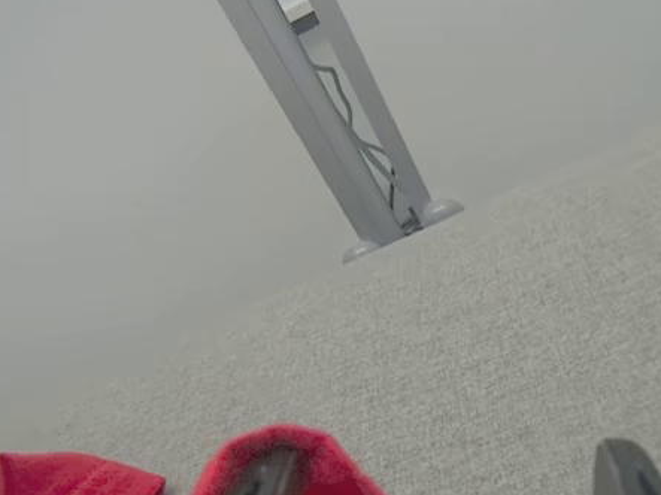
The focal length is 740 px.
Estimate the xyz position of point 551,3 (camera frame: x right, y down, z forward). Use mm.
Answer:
(164, -178, 567)

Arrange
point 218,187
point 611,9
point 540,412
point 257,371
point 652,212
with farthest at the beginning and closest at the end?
point 218,187, point 611,9, point 257,371, point 652,212, point 540,412

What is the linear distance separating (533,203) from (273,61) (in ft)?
1.086

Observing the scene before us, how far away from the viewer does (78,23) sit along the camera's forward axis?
58.6 cm

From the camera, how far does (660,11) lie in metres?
0.561

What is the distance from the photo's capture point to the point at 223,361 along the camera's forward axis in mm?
313

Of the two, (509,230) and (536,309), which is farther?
(509,230)

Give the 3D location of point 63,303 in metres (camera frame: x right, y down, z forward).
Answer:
(-0.231, 0.052, 0.684)

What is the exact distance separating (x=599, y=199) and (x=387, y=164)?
14.40 inches

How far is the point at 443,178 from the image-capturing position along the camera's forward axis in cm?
63.5

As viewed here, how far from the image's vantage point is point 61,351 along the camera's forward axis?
0.705m

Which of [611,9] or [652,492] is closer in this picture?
[652,492]

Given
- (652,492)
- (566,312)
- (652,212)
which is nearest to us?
(652,492)

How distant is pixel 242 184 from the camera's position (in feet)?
2.072

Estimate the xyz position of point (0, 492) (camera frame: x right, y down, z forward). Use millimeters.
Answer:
(-94, 70, 214)

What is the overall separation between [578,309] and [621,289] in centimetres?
1.4

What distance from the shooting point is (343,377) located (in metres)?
0.252

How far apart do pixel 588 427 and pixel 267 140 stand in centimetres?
47.2

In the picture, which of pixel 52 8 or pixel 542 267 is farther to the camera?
pixel 52 8

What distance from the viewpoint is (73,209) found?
646mm

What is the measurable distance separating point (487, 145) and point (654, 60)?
0.143 meters

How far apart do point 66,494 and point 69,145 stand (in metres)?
0.438

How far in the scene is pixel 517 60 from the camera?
0.586 m
